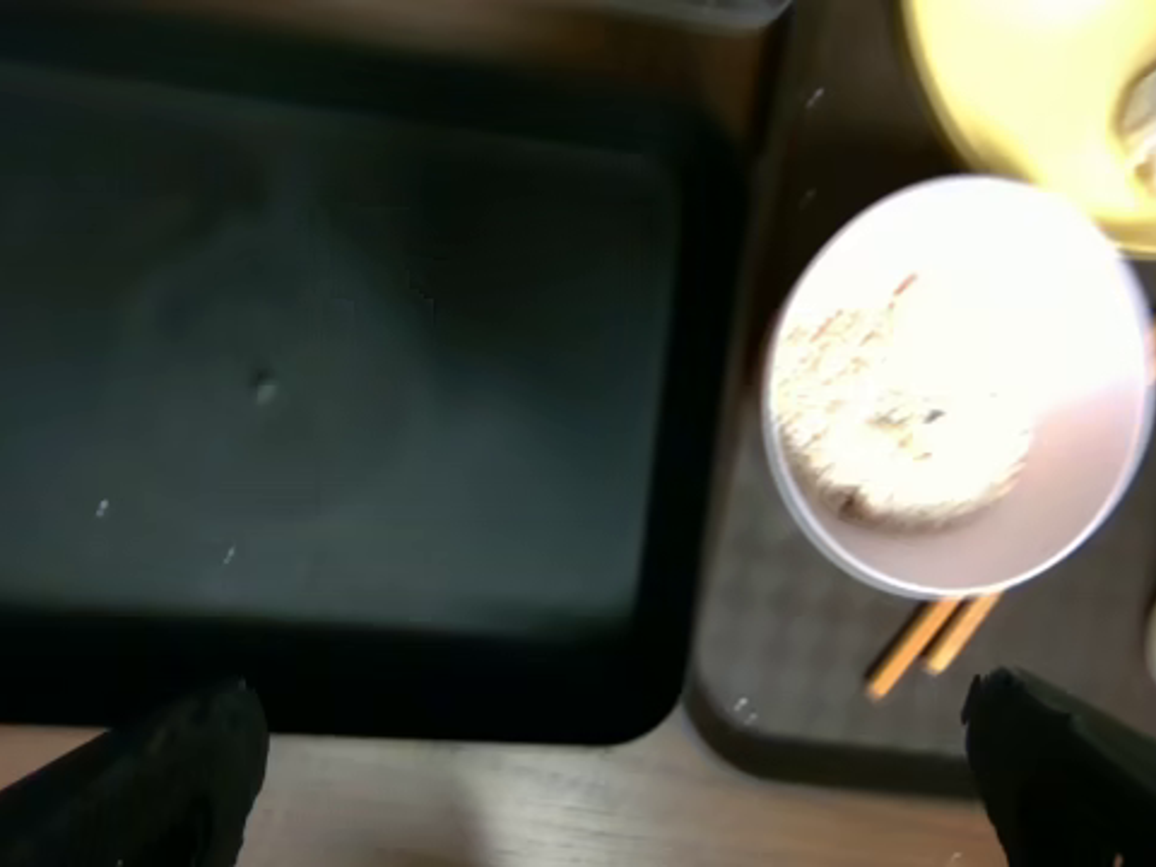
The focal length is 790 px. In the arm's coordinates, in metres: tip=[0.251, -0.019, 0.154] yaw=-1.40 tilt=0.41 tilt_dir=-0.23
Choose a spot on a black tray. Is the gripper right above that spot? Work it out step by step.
Black tray: pixel (285, 304)
Where the gripper would land: (525, 498)
Error right in the picture ≈ -0.073 m
Error up in the picture ≈ 0.061 m
Picture right, in the arm's axes = (cos(yaw), sin(yaw)) = (cos(-1.40), sin(-1.40)) = (0.170, -0.985)
Picture up, in the arm's axes = (-sin(yaw), cos(yaw)) = (0.985, 0.170)
Move = error right × picture right + error up × picture up = -0.073 × (0.170, -0.985) + 0.061 × (0.985, 0.170) = (0.048, 0.082) m
Target = tip + move = (0.251, -0.019) + (0.048, 0.082) = (0.299, 0.063) m
Length of the move = √(0.048² + 0.082²) = 0.095 m
Lined up (within 0.02 m)? 0.095 ≥ 0.02, so no
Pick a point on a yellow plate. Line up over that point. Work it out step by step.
Yellow plate: pixel (1029, 63)
Where the gripper would land: (525, 498)
Error right in the picture ≈ 0.167 m
Error up in the picture ≈ 0.145 m
Picture right, in the arm's axes = (cos(yaw), sin(yaw)) = (cos(-1.40), sin(-1.40)) = (0.170, -0.985)
Picture up, in the arm's axes = (-sin(yaw), cos(yaw)) = (0.985, 0.170)
Move = error right × picture right + error up × picture up = 0.167 × (0.170, -0.985) + 0.145 × (0.985, 0.170) = (0.171, -0.140) m
Target = tip + move = (0.251, -0.019) + (0.171, -0.140) = (0.422, -0.159) m
Length of the move = √(0.171² + (-0.140)²) = 0.221 m
Lined up before moving (within 0.02 m)? 0.221 ≥ 0.02, so no
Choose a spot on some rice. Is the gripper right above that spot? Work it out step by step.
Rice: pixel (901, 417)
Where the gripper would land: (525, 498)
Error right in the picture ≈ 0.126 m
Error up in the picture ≈ 0.026 m
Picture right, in the arm's axes = (cos(yaw), sin(yaw)) = (cos(-1.40), sin(-1.40)) = (0.170, -0.985)
Picture up, in the arm's axes = (-sin(yaw), cos(yaw)) = (0.985, 0.170)
Move = error right × picture right + error up × picture up = 0.126 × (0.170, -0.985) + 0.026 × (0.985, 0.170) = (0.047, -0.120) m
Target = tip + move = (0.251, -0.019) + (0.047, -0.120) = (0.298, -0.139) m
Length of the move = √(0.047² + (-0.120)²) = 0.129 m
Lined up (within 0.02 m)? 0.129 ≥ 0.02, so no
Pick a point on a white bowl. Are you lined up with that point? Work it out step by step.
White bowl: pixel (986, 232)
Where the gripper would land: (525, 498)
Error right in the picture ≈ 0.133 m
Error up in the picture ≈ 0.084 m
Picture right, in the arm's axes = (cos(yaw), sin(yaw)) = (cos(-1.40), sin(-1.40)) = (0.170, -0.985)
Picture up, in the arm's axes = (-sin(yaw), cos(yaw)) = (0.985, 0.170)
Move = error right × picture right + error up × picture up = 0.133 × (0.170, -0.985) + 0.084 × (0.985, 0.170) = (0.105, -0.117) m
Target = tip + move = (0.251, -0.019) + (0.105, -0.117) = (0.356, -0.136) m
Length of the move = √(0.105² + (-0.117)²) = 0.157 m
Lined up (within 0.02 m)? 0.157 ≥ 0.02, so no
